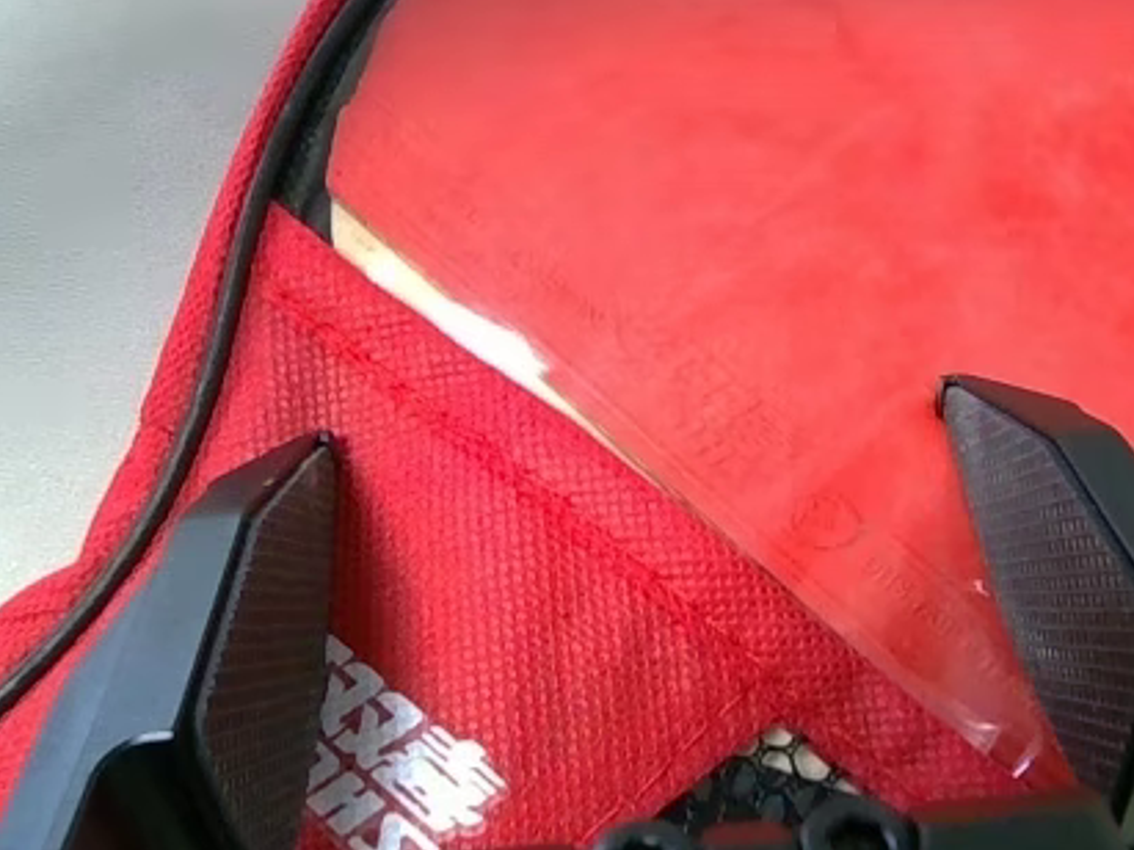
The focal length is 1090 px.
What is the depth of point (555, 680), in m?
0.137
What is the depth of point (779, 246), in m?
0.151
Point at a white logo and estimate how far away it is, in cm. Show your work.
Pixel: (398, 787)
Edge pixels: (332, 830), (420, 710)
Size in the image = √((420 − 332)² + (830 − 710)²) = 149 px
True size ≈ 1.7 cm
Distance = focal length × true size / size in the image = 1090 × 1.7 / 149 = 12.4 cm
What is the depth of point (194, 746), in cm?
8.4
